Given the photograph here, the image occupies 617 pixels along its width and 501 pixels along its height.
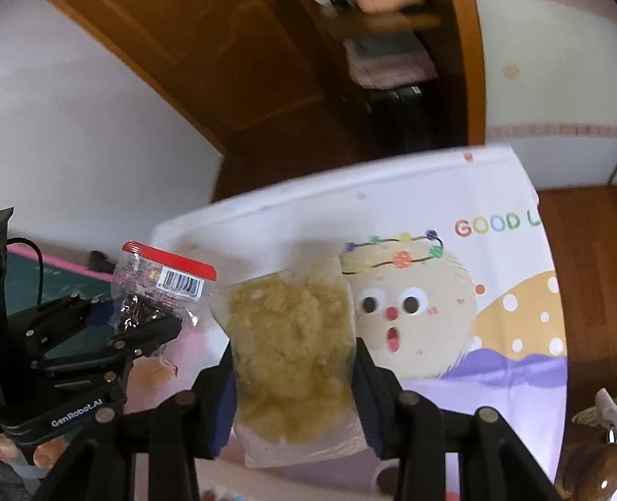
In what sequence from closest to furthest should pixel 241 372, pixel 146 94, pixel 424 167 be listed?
pixel 241 372, pixel 424 167, pixel 146 94

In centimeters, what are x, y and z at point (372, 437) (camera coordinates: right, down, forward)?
(2.0, 5.5, 6.8)

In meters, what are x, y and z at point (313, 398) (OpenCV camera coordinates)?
(0.003, 0.062, 0.105)

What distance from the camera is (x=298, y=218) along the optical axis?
0.378 metres

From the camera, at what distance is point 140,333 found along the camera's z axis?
13.8 cm

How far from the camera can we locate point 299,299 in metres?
0.120

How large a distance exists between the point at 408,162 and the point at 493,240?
150 mm

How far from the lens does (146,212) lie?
107.3 centimetres

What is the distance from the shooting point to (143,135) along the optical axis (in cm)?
107.4

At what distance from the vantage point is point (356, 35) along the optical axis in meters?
0.528

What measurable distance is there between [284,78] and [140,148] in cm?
75.4

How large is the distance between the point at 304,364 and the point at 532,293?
0.254 metres

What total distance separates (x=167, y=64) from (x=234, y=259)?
4.157 ft

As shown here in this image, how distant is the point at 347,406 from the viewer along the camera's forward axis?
4.23 inches

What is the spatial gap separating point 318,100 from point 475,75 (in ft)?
3.089

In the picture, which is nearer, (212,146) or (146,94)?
(146,94)

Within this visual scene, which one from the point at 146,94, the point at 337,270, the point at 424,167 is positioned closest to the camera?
the point at 337,270

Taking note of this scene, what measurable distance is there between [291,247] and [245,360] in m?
0.256

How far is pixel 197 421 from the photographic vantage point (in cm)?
6.6

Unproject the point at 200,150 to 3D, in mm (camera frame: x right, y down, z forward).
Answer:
(-607, -586, 1442)

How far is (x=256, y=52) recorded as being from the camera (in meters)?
1.025

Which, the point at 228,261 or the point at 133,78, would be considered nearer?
the point at 228,261

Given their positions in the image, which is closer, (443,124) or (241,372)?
(241,372)
